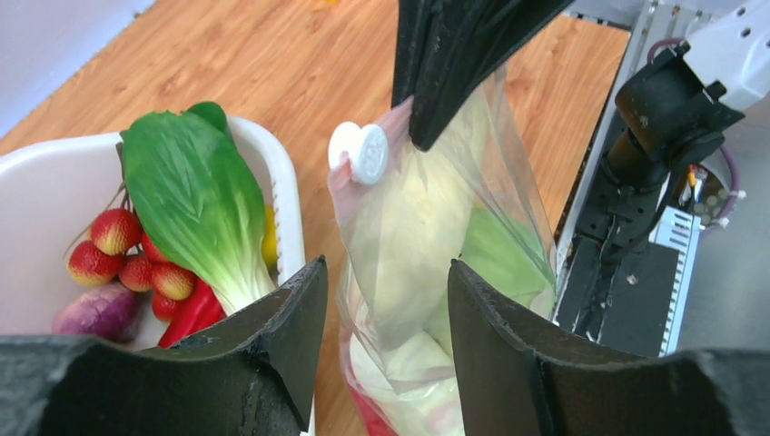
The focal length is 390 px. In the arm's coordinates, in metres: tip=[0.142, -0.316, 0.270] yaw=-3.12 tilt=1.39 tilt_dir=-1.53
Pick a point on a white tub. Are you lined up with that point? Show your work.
White tub: pixel (60, 174)
Spot straight below the gripper: (388, 267)
Offset right in the picture ≈ -0.301 m
Offset up in the picture ≈ 0.141 m
Picture right, in the arm's axes = (cos(yaw), sin(yaw)) = (cos(-3.12), sin(-3.12)) = (-1.000, -0.022)
Picture up, in the arm's axes = (-sin(yaw), cos(yaw)) = (0.022, -1.000)
Move = offset right * picture right + offset up * picture up = -0.301 * (-1.000, -0.022) + 0.141 * (0.022, -1.000) = (0.304, -0.134) m
Goal = tip + move = (0.142, -0.316) + (0.304, -0.134) = (0.446, -0.450) m
Distance to move = sqrt(0.304^2 + (-0.134)^2) = 0.332 m
Lined up (within 0.02 m)? 0.332 >= 0.02, so no
